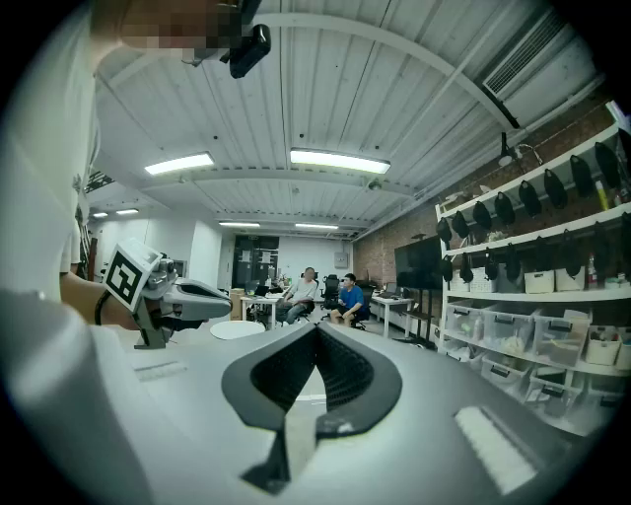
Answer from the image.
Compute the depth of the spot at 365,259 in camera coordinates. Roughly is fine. The camera is 473 centimetres from the spot at 365,259.
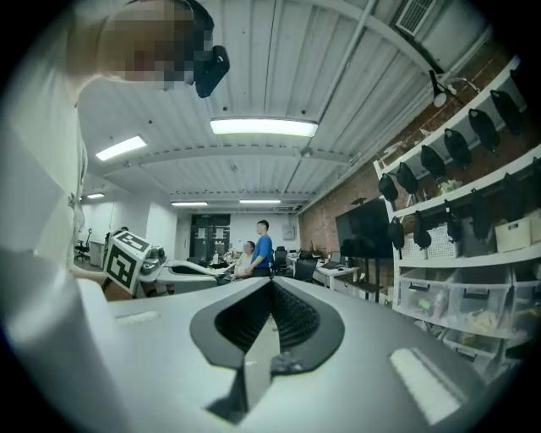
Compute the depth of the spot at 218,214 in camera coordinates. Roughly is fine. The camera is 465 centimetres from the spot at 218,214.
